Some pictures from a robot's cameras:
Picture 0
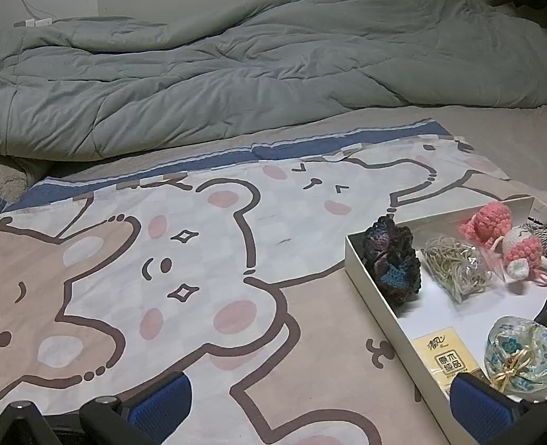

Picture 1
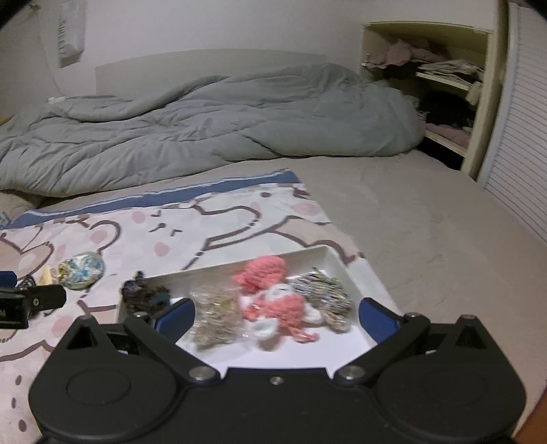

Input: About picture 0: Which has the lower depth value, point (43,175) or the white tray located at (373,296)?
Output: The white tray located at (373,296)
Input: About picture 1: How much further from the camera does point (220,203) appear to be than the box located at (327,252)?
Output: 167 mm
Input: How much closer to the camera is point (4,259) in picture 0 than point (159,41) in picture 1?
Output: 313 mm
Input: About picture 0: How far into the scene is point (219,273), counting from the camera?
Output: 471 mm
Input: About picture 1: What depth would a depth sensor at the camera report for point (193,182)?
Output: 682 mm
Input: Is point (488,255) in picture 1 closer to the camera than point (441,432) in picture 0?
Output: Nope
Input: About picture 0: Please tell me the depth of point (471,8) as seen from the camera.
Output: 1135 mm
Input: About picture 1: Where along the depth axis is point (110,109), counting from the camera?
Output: 781 mm
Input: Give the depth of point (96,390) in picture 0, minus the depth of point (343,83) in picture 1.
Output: -670 mm
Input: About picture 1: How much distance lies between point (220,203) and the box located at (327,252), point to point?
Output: 286 mm
